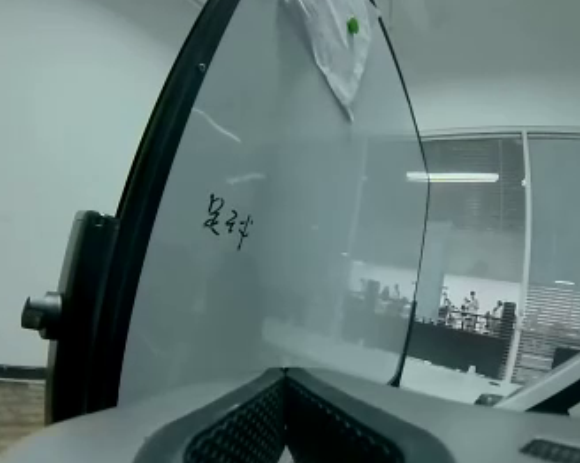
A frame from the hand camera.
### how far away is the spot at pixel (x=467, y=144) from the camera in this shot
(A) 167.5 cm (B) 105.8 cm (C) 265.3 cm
A

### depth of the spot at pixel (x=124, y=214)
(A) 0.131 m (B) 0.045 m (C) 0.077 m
A

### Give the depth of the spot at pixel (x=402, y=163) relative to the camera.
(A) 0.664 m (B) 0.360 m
A

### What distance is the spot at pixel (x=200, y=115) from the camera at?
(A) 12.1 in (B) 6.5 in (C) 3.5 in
B

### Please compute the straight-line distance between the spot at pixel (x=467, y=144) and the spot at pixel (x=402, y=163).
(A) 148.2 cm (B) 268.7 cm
A

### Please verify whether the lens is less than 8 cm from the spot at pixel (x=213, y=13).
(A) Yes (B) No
B

